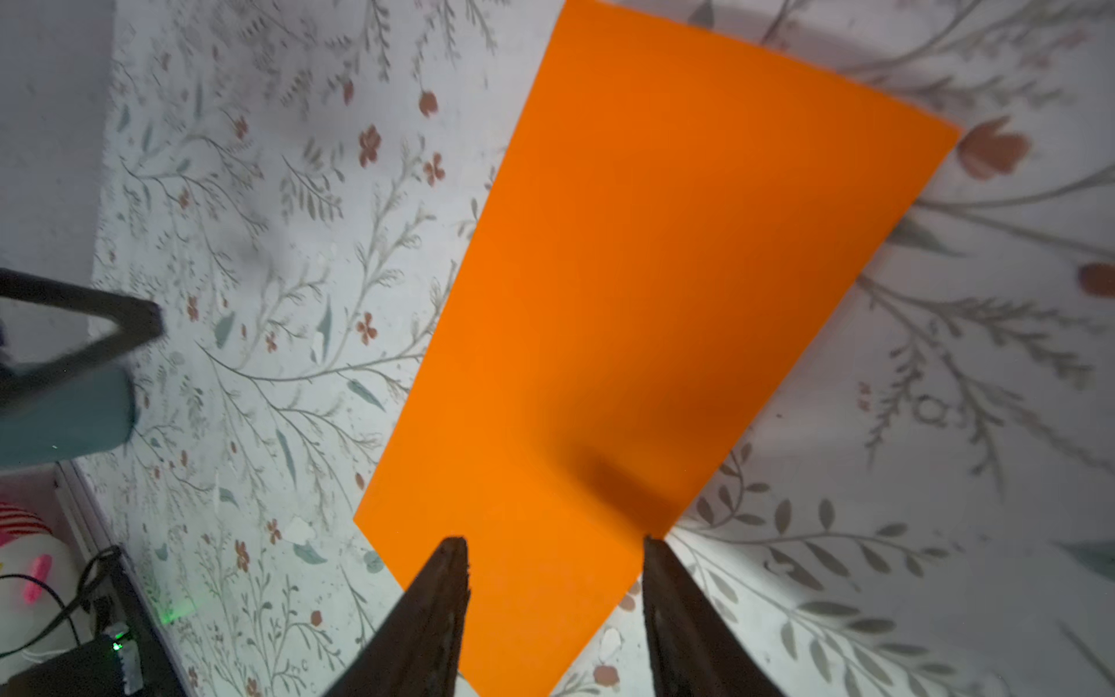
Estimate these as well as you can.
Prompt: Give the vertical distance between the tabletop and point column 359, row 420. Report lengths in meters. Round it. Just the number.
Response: 0.00

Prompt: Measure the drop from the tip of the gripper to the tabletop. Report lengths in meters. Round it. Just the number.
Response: 0.04

